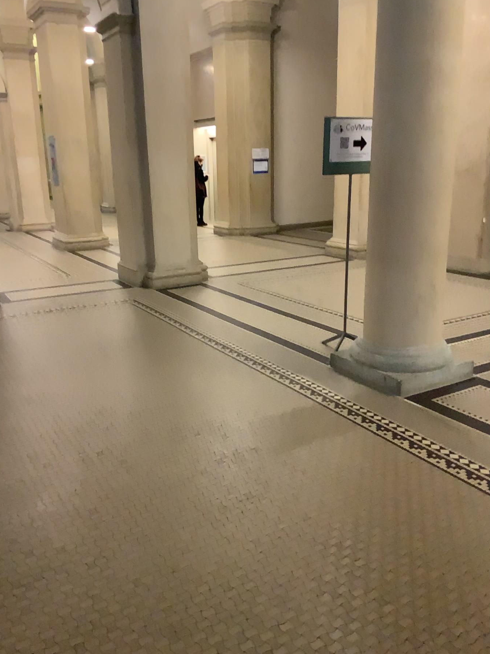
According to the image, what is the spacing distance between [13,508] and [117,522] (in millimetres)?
515

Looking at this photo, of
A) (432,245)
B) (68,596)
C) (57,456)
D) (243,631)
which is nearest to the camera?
(243,631)

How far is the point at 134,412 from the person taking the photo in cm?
365

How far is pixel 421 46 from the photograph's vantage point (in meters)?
3.52

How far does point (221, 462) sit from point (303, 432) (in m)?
0.57

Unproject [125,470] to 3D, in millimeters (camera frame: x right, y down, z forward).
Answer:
(-612, 736, 2984)

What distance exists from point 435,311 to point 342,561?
85.9 inches

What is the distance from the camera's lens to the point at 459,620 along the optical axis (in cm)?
199

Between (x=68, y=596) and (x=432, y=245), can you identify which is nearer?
(x=68, y=596)

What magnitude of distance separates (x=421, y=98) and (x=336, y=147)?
0.83m

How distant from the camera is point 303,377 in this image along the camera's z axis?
417cm

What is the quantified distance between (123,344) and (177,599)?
2.96 meters

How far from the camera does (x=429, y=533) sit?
2.45 meters

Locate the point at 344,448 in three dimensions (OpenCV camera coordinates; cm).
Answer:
(54, 66, 319)

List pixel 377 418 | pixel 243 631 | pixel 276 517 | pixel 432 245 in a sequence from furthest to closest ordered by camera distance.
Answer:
pixel 432 245 → pixel 377 418 → pixel 276 517 → pixel 243 631

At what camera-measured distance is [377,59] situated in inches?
145

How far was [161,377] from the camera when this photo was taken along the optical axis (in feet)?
13.7

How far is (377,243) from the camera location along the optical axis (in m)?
4.04

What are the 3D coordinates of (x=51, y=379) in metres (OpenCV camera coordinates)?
(-1.39, 0.38, 4.18)

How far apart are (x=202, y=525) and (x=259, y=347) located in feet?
7.65

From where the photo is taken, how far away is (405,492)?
2.75 metres

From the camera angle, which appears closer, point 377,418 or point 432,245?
point 377,418

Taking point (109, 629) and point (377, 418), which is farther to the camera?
point (377, 418)
